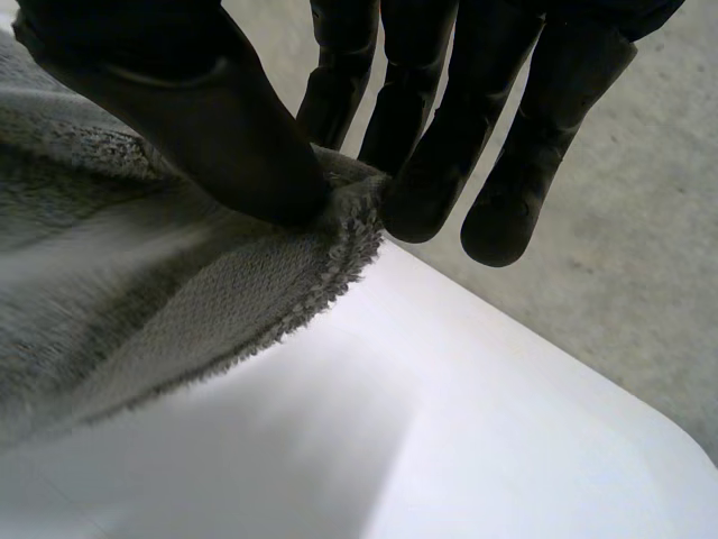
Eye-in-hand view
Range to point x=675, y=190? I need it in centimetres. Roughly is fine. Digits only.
53
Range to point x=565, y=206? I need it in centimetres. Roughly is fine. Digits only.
58
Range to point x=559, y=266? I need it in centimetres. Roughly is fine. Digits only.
59
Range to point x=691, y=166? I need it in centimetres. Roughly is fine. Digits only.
52
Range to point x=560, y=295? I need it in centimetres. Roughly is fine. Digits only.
60
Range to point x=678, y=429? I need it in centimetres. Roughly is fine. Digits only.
56
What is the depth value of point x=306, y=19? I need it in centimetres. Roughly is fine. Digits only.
64
